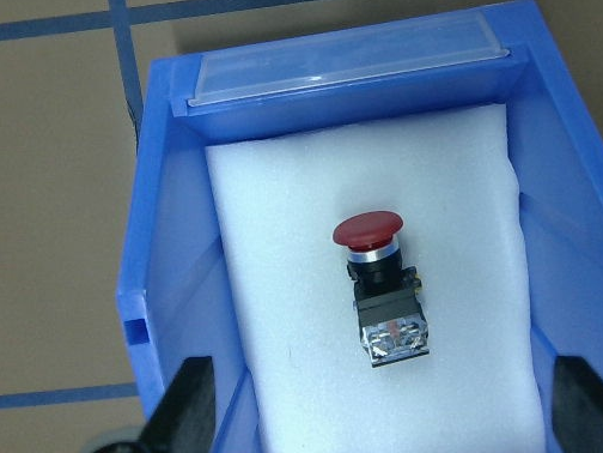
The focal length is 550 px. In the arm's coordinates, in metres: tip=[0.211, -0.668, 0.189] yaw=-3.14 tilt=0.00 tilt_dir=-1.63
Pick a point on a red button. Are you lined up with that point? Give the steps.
Red button: pixel (367, 231)
Going straight down, the gripper lands at: (371, 251)
Offset right in the picture ≈ -0.002 m
Offset up in the picture ≈ 0.011 m
Picture right, in the arm's axes = (cos(yaw), sin(yaw)) = (cos(-3.14), sin(-3.14)) = (-1.000, -0.002)
Picture up, in the arm's axes = (-sin(yaw), cos(yaw)) = (0.002, -1.000)
Move = offset right × picture right + offset up × picture up = -0.002 × (-1.000, -0.002) + 0.011 × (0.002, -1.000) = (0.002, -0.011) m
New position = tip + move = (0.211, -0.668) + (0.002, -0.011) = (0.213, -0.679) m
Distance to move = √(0.002² + (-0.011)²) = 0.011 m
Lined up (within 0.02 m)? 0.011 < 0.02, so yes
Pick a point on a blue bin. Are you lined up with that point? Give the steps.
Blue bin: pixel (492, 54)
Going straight down, the gripper lands at: (371, 251)
Offset right in the picture ≈ 0.059 m
Offset up in the picture ≈ 0.098 m
Picture right, in the arm's axes = (cos(yaw), sin(yaw)) = (cos(-3.14), sin(-3.14)) = (-1.000, -0.002)
Picture up, in the arm's axes = (-sin(yaw), cos(yaw)) = (0.002, -1.000)
Move = offset right × picture right + offset up × picture up = 0.059 × (-1.000, -0.002) + 0.098 × (0.002, -1.000) = (-0.059, -0.098) m
New position = tip + move = (0.211, -0.668) + (-0.059, -0.098) = (0.152, -0.766) m
Distance to move = √((-0.059)² + (-0.098)²) = 0.114 m
Lined up (within 0.02 m)? 0.114 ≥ 0.02, so no
